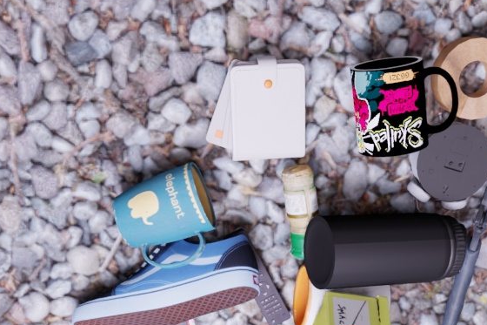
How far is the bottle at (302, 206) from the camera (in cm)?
97.6
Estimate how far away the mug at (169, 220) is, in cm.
93.1
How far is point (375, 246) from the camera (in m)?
0.917
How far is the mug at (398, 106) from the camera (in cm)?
91.7
